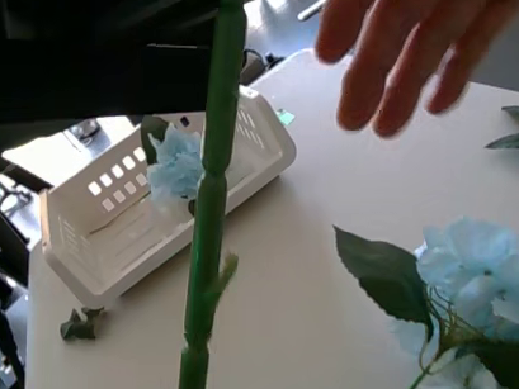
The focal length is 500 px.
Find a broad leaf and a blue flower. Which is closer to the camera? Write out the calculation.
Broad leaf: pixel (394, 279), depth ≈ 36.4 cm
Blue flower: pixel (178, 166), depth ≈ 72.5 cm
Compare the depths: 36.4 < 72.5
Answer: broad leaf
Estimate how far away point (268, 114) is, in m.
0.69
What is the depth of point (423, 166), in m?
0.59
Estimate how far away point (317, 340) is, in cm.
47.7
